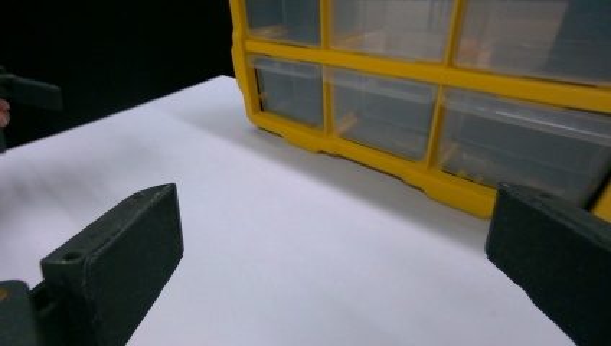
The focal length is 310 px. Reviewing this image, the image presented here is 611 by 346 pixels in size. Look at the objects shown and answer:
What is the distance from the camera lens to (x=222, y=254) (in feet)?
0.849

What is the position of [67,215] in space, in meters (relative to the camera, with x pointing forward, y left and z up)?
(0.315, 0.241, -0.043)

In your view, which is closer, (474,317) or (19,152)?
(474,317)

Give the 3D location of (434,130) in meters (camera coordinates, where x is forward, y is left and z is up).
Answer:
(0.270, -0.112, 0.037)

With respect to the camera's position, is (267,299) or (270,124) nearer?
(267,299)

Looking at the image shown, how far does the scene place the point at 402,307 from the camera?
0.684ft

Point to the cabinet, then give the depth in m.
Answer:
[433,92], 0.254 m

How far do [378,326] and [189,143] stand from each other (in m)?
0.335

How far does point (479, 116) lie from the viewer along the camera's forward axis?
0.234 meters

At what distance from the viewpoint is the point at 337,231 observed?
27.0cm

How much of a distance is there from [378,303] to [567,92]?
18.1cm

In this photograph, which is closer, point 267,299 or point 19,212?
point 267,299

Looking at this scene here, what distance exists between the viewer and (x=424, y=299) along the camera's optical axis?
0.697 ft

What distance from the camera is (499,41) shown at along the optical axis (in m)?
0.213

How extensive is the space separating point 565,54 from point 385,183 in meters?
0.173

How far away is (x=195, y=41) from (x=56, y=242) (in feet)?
4.735

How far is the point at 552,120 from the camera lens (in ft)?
0.671

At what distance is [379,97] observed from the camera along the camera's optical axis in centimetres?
29.5
